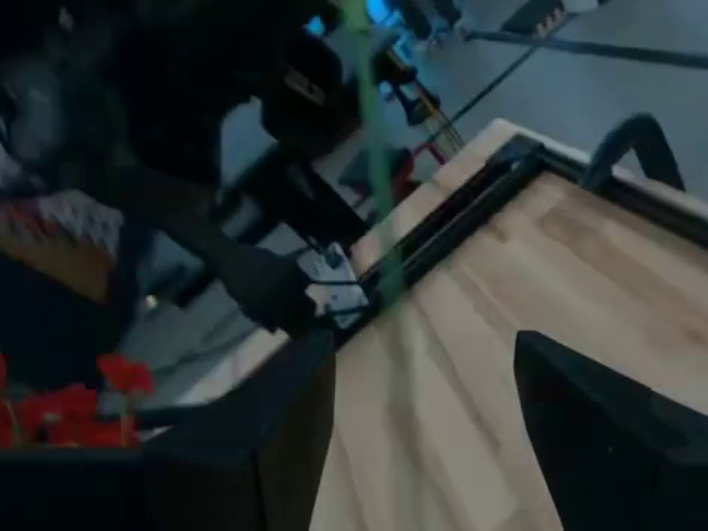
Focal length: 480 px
Input: Camera distance of the surface at (214, 36) in inches?
Output: ~7.7 inches
Input: Estimate depth: the surface at (683, 47). Answer in inches.
Output: ~73.2 inches
Input: Okay, how far behind the surface at (278, 39) does the surface at (388, 391) sit in inches?
Output: ~12.9 inches
Input: depth check: the surface at (549, 64) beyond the surface at (677, 368)?
Output: yes
Input: Camera-to-surface at (634, 366) range in inches?
Output: ~14.5 inches
Input: The surface at (388, 391) from the surface at (549, 64), distance in inches?
Output: ~97.2 inches
